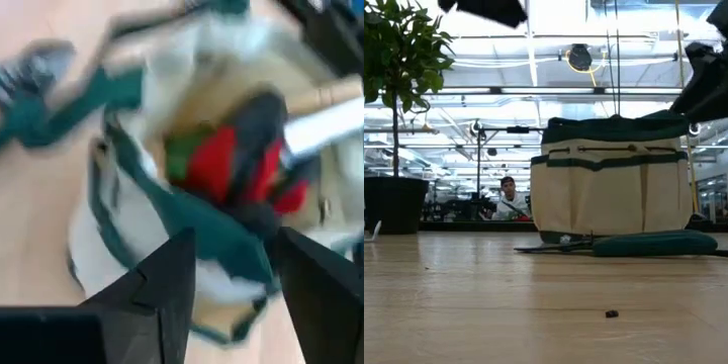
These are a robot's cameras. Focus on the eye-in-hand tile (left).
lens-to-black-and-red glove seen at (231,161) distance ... 16 cm.
